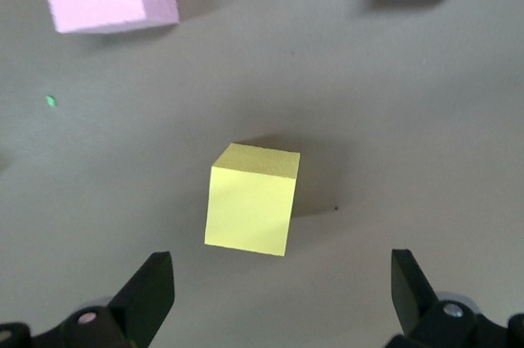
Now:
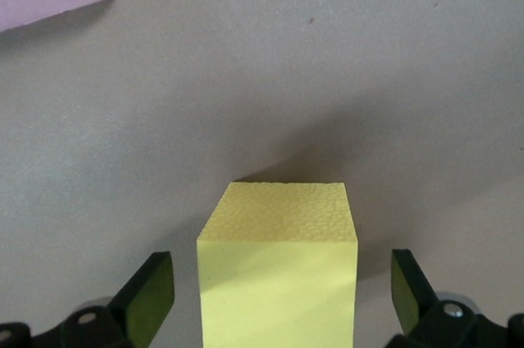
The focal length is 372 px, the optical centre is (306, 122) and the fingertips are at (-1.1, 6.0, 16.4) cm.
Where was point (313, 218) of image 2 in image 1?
[276, 166]
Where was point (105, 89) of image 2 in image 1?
[164, 76]
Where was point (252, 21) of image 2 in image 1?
[257, 48]
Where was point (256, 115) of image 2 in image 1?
[252, 104]
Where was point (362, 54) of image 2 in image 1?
[320, 77]
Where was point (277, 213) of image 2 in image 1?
[256, 161]
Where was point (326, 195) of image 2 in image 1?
[287, 157]
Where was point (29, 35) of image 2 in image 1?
[123, 38]
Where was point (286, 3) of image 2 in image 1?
[279, 41]
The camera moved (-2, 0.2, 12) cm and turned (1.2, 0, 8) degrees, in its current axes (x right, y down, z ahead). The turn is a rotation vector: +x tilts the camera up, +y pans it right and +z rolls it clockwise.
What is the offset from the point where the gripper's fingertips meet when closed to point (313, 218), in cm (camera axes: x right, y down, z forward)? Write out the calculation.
In image 1: (276, 166)
Lens distortion: small
Without the rotation = (276, 166) rotated by (-1.2, 0, -8) degrees = (283, 178)
Parallax in y = 178 − 218 = -40 px
Pixels from centre = 178 − 122 = 56 px
Depth = (focal length × move down − pixels from centre × move ahead) / parallax = (372 × 0.2 − 56 × 12) / (-40) = (74.4 − 672) / (-40) = -597.6 / (-40) = 14.9 cm
Right of the camera = (x − centre x) × depth / focal length = (313 − 306) × 14.9 / 372 = 0.3 cm
Down from the camera = (y − centre y) × depth / focal length = (218 − 122) × 14.9 / 372 = 3.8 cm
Offset = (right, down, depth) − fingertips = (0.3, 3.8, 14.9) − (-1.1, 6.0, 16.4) = (1.4, -2.2, -1.5) cm
Between the fingers? no
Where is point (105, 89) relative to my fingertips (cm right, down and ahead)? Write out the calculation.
In image 1: (164, 76)
Lens distortion: small
Without the rotation = (164, 76) rotated by (-1.2, 0, -8) degrees = (160, 104)
Parallax in x = 160 − 105 = 55 px
Pixels from centre = 160 − 306 = -146 px
Depth = (focal length × move right − pixels from centre × move ahead) / parallax = (372 × (-2) − (-146) × 12) / 55 = (-744 − (-1752)) / 55 = 1008 / 55 = 18.3 cm
Right of the camera = (x − centre x) × depth / focal length = (105 − 306) × 18.3 / 372 = -9.9 cm
Down from the camera = (y − centre y) × depth / focal length = (89 − 122) × 18.3 / 372 = -1.6 cm
Offset = (right, down, depth) − fingertips = (-9.9, -1.6, 18.3) − (-1.1, 6.0, 16.4) = (-8.8, -7.6, 1.9) cm
Between the fingers? no
